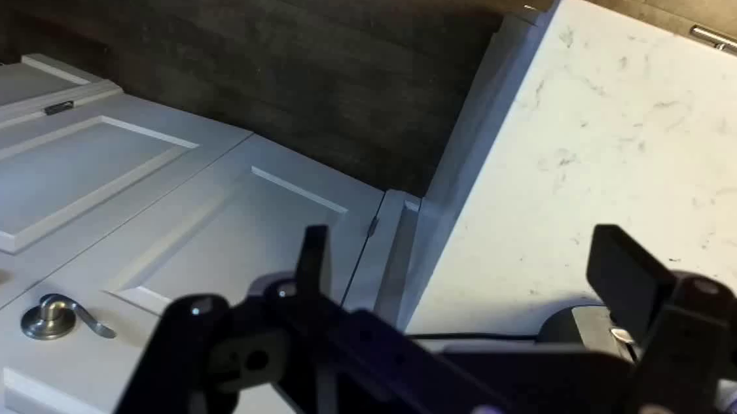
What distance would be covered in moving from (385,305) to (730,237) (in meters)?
0.66

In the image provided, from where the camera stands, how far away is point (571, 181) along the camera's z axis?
20.07 inches

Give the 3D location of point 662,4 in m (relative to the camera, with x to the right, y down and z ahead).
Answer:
(0.746, -0.515, 1.205)

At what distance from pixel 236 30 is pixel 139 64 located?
1.213 feet

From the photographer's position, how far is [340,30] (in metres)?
1.39

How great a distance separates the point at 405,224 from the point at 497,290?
794 millimetres

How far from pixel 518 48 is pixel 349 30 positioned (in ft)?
2.91

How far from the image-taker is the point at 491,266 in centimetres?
56.9

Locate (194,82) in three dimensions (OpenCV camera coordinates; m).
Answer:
(-0.561, -0.402, 1.552)

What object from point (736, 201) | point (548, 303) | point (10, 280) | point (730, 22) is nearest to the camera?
point (736, 201)

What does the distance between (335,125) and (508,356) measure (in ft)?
4.77

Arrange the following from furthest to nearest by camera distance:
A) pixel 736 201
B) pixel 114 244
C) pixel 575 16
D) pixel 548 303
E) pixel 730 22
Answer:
pixel 730 22, pixel 114 244, pixel 548 303, pixel 736 201, pixel 575 16

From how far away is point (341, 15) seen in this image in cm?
137.2

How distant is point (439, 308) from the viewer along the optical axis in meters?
0.61

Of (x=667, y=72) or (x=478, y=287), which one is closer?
(x=667, y=72)

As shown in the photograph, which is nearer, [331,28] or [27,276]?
[27,276]

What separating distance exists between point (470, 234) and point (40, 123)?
126.6cm

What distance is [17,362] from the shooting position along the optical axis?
2.166ft

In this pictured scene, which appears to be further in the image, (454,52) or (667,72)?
(454,52)

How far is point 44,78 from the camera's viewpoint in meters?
1.56

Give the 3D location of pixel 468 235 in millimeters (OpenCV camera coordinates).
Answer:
(116, 33, 558)

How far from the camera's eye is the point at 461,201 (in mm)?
575

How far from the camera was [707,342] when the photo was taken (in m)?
0.09
